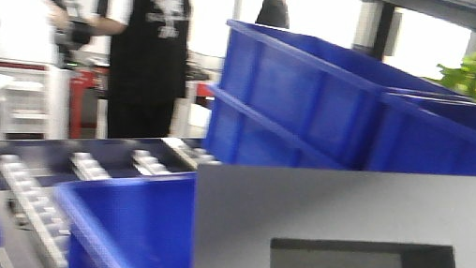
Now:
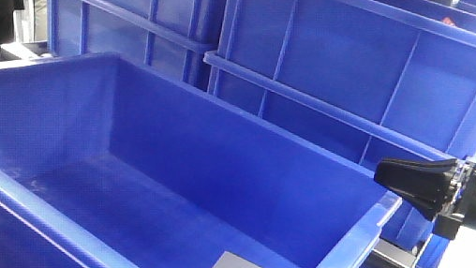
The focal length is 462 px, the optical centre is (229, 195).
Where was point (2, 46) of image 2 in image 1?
[163, 139]
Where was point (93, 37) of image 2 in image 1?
[244, 142]
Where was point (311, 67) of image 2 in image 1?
hidden
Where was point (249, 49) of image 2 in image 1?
hidden
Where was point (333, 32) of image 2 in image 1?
out of view
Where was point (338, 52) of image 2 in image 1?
out of view
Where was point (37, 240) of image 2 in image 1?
out of view
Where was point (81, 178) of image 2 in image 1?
out of view
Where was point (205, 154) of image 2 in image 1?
out of view
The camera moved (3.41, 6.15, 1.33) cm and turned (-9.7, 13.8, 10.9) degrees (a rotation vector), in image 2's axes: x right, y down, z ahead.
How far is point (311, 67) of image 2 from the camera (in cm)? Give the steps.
Match in image 1: hidden, so can't triangulate
Depth ≈ 72.1 cm
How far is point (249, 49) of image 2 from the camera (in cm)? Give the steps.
Match in image 1: hidden, so can't triangulate
Depth ≈ 78.2 cm
